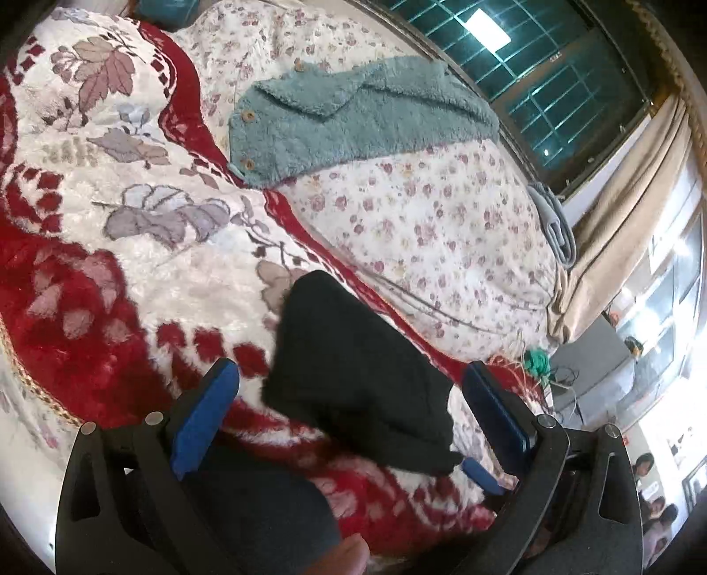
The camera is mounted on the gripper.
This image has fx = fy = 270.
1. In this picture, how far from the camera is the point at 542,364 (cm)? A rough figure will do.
76
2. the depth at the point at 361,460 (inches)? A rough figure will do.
8
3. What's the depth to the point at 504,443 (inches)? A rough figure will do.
3
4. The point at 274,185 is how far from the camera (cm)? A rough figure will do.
51
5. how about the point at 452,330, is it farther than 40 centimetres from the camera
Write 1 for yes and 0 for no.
1
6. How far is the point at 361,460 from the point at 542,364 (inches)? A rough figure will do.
35
